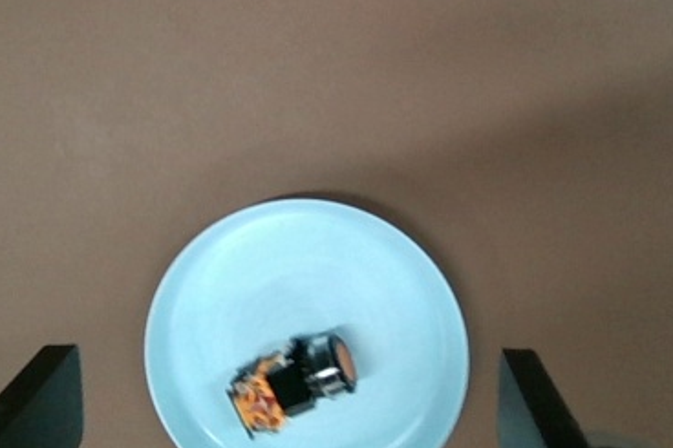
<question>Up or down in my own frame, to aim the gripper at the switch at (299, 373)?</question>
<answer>Down.</answer>
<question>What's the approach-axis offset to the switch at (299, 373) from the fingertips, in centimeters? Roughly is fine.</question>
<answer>~22 centimeters.</answer>
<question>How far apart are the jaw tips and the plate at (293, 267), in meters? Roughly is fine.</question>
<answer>~0.25 meters.</answer>
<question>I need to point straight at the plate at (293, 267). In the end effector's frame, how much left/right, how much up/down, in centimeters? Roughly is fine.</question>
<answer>Left by 1 centimeter, down by 5 centimeters.</answer>
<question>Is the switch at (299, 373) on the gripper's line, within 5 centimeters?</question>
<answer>No.</answer>
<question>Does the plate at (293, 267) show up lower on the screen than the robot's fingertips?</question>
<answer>No.</answer>
